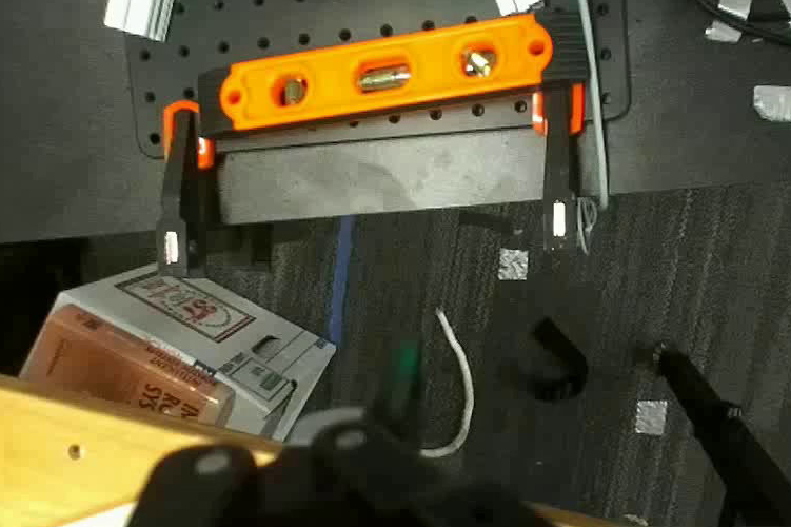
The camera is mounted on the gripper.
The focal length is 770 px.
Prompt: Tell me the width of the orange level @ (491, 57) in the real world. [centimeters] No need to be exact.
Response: 4 cm

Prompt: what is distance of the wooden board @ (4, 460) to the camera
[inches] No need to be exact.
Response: 18 in

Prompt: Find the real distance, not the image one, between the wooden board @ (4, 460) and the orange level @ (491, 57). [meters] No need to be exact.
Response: 0.37 m

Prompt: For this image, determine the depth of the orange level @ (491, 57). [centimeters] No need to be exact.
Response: 45 cm

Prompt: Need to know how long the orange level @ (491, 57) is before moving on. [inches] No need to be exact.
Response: 8 in

